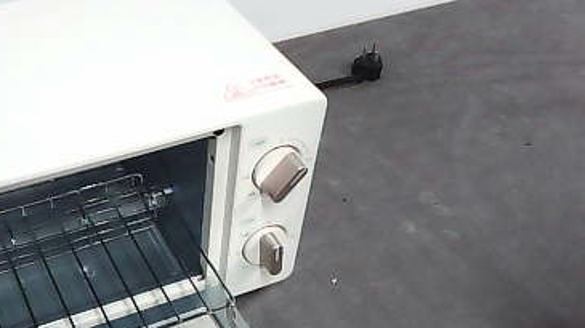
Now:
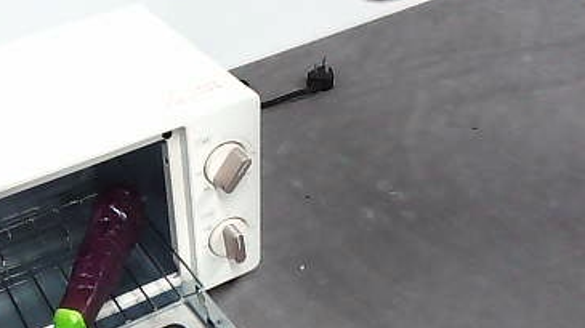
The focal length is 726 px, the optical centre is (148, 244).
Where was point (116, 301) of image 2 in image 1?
[133, 300]
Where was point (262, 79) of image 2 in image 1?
[302, 58]
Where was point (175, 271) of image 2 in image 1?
[200, 273]
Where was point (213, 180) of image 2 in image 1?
[261, 185]
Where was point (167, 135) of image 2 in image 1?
[218, 132]
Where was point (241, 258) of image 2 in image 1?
[276, 270]
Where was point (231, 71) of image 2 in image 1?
[276, 45]
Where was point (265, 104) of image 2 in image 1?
hidden
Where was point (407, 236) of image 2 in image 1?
[450, 258]
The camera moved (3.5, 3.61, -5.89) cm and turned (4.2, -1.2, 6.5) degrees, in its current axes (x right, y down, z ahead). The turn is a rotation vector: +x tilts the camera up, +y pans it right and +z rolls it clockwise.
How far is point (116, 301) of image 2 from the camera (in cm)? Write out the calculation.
In image 1: (133, 300)
Lens distortion: small
Without the rotation = (133, 300) rotated by (-4.2, 1.2, -6.5) degrees = (158, 354)
Parallax in y = 354 - 301 = 53 px
Pixels from centre = 354 - 244 = 110 px
Depth = (focal length × move down - pixels from centre × move ahead) / parallax = (726 × 3.61 - 110 × (-5.89)) / 53 = (2620.86 - (-647.9)) / 53 = 3268.76 / 53 = 61.7 cm
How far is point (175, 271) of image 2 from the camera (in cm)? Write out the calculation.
In image 1: (200, 273)
Lens distortion: small
Without the rotation = (200, 273) rotated by (-4.2, 1.2, -6.5) degrees = (222, 320)
Parallax in y = 320 - 271 = 49 px
Pixels from centre = 320 - 244 = 76 px
Depth = (focal length × move down - pixels from centre × move ahead) / parallax = (726 × 3.61 - 76 × (-5.89)) / 49 = (2620.86 - (-447.64)) / 49 = 3068.5 / 49 = 62.6 cm
